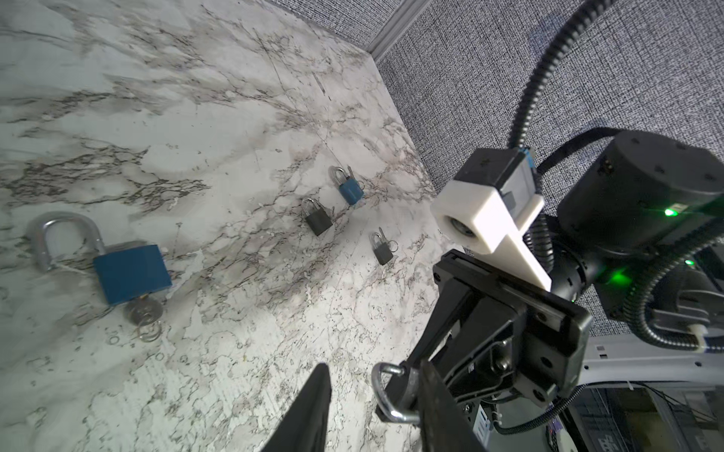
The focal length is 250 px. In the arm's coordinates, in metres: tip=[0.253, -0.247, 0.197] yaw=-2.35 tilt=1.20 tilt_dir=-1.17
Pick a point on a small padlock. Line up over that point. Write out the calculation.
Small padlock: at (350, 189)
Spot straight below the gripper: (370, 378)
Error right in the image: about 0.122 m, ignoring height (the point only appears left of the landing spot because of the viewpoint)
Error up in the image: about 0.274 m
Image right, in the arm's axes = (cos(yaw), sin(yaw)) = (cos(-2.35), sin(-2.35)) = (-0.703, -0.711)
Image up, in the arm's axes = (-sin(yaw), cos(yaw)) = (0.711, -0.703)
Move = error right * image right + error up * image up = 0.122 * (-0.703, -0.711) + 0.274 * (0.711, -0.703) = (0.109, -0.279) m
Goal = tip + move = (0.253, -0.247) + (0.109, -0.279) = (0.362, -0.526) m
Length of the move = sqrt(0.109^2 + (-0.279)^2) = 0.300 m
Already lined up (within 0.02 m)? 0.300 >= 0.02, so no
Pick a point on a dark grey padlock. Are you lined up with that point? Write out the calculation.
Dark grey padlock: at (380, 243)
Spot straight below the gripper: (370, 378)
Error right in the image: about 0.204 m
Error up in the image: about 0.214 m
Image right, in the arm's axes = (cos(yaw), sin(yaw)) = (cos(-2.35), sin(-2.35)) = (-0.703, -0.711)
Image up, in the arm's axes = (-sin(yaw), cos(yaw)) = (0.711, -0.703)
Move = error right * image right + error up * image up = 0.204 * (-0.703, -0.711) + 0.214 * (0.711, -0.703) = (0.009, -0.295) m
Goal = tip + move = (0.253, -0.247) + (0.009, -0.295) = (0.262, -0.542) m
Length of the move = sqrt(0.009^2 + (-0.295)^2) = 0.295 m
Lined up (within 0.02 m)? 0.295 >= 0.02, so no
